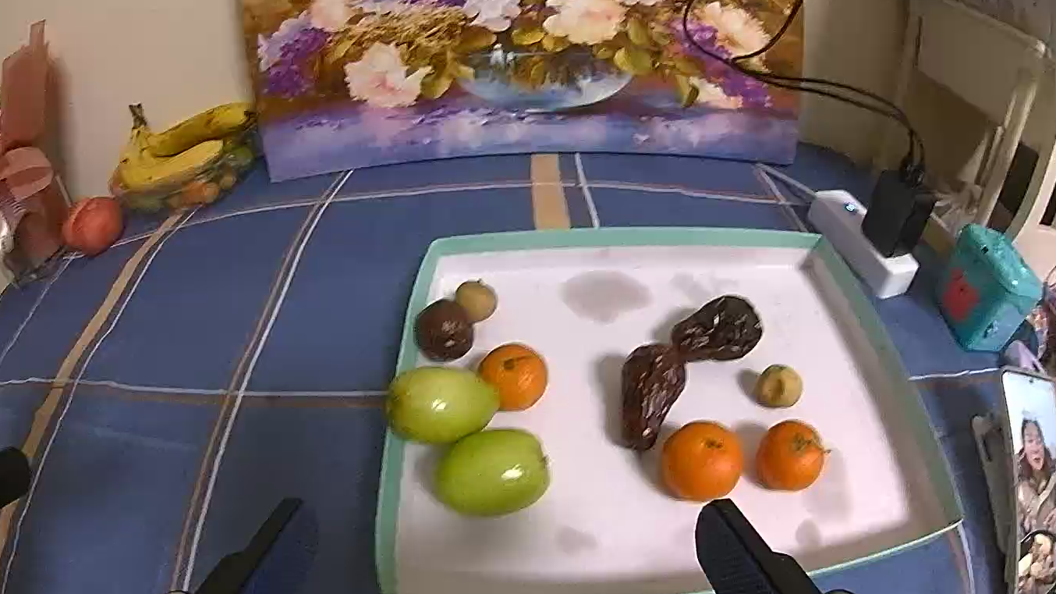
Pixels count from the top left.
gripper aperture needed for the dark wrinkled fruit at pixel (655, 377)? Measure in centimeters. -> The dark wrinkled fruit at pixel (655, 377): about 2.8 cm.
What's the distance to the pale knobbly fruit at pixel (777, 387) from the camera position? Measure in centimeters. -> Close to 23.0 cm.
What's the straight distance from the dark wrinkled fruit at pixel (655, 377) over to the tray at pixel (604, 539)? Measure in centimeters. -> 8.2 cm or so.
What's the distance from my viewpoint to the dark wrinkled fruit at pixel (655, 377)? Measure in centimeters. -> The camera is 22.8 cm from the dark wrinkled fruit at pixel (655, 377).
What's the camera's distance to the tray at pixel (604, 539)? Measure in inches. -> Roughly 8.1 in from the viewpoint.
